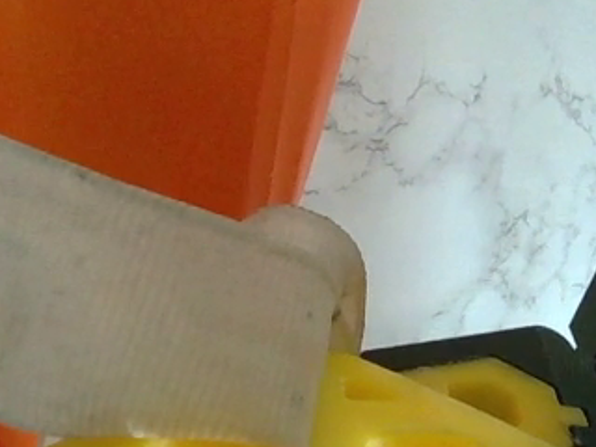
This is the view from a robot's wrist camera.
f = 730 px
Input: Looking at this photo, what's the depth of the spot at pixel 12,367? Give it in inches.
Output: 2.6 in
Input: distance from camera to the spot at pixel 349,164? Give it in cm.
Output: 26.3 cm
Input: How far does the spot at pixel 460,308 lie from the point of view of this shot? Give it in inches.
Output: 13.8 in
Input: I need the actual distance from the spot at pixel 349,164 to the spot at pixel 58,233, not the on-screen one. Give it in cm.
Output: 20.5 cm
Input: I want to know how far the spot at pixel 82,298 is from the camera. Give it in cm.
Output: 6.4 cm
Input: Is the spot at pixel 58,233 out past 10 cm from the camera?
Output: Nope
